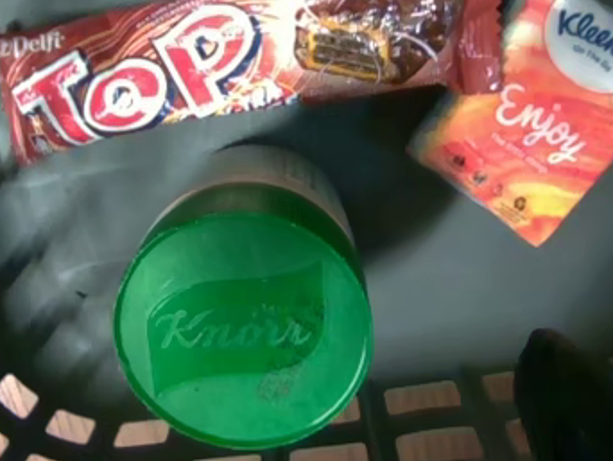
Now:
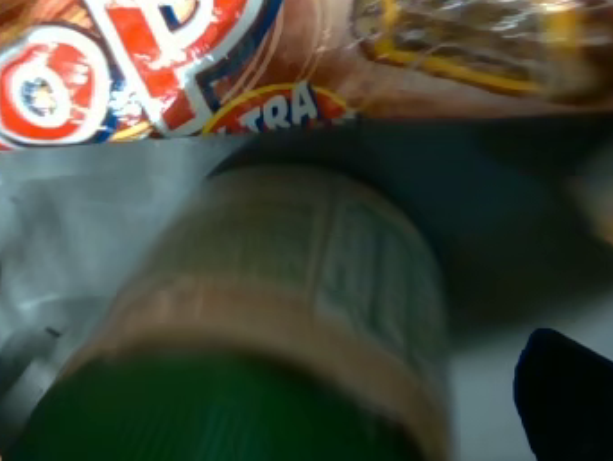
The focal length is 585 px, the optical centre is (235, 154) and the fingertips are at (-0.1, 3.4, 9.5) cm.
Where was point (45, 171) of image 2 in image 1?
[94, 167]
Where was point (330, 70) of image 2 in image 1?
[285, 75]
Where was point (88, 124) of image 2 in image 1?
[151, 112]
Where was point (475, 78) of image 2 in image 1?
[351, 73]
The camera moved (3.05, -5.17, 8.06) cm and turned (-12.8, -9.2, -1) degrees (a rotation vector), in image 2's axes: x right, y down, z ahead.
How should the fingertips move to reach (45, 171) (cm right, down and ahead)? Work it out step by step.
Match in image 1: (94, 167)
Lens distortion: small
With the camera's turn undone = (94, 167) rotated by (12.8, 9.2, 1) degrees = (190, 34)
Shift in x = 190 − 45 = 145 px
Pixels from centre = 190 − 235 = -45 px
Depth = (focal length × move right − pixels from centre × move ahead) / shift = (585 × 3.05 − (-45) × 8.06) / 145 = (1784.25 − (-362.7)) / 145 = 2146.95 / 145 = 14.8 cm
Right of the camera = (x − centre x) × depth / focal length = (45 − 235) × 14.8 / 585 = -4.8 cm
Down from the camera = (y − centre y) × depth / focal length = (171 − 154) × 14.8 / 585 = 0.4 cm
From the fingertips = (right, down, depth) − fingertips = (-4.8, 0.4, 14.8) − (-0.1, 3.4, 9.5) = (-4.7, -3.0, 5.3) cm
Is that point where the fingertips would close? no
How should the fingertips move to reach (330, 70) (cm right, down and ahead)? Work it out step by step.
Match in image 1: (285, 75)
Lens distortion: small
With the camera's turn undone = (285, 75) rotated by (12.8, 9.2, 1) degrees = (391, -67)
Shift in y = -67 − 70 = -137 px
Pixels from centre = -67 − 154 = -221 px
Depth = (focal length × move down − pixels from centre × move ahead) / shift = (585 × (-5.17) − (-221) × 8.06) / (-137) = (-3024.45 − (-1781.26)) / (-137) = -1243.19 / (-137) = 9.1 cm
Right of the camera = (x − centre x) × depth / focal length = (330 − 235) × 9.1 / 585 = 1.5 cm
Down from the camera = (y − centre y) × depth / focal length = (70 − 154) × 9.1 / 585 = -1.3 cm
From the fingertips = (right, down, depth) − fingertips = (1.5, -1.3, 9.1) − (-0.1, 3.4, 9.5) = (1.6, -4.7, -0.4) cm
Is that point where the fingertips would close? no
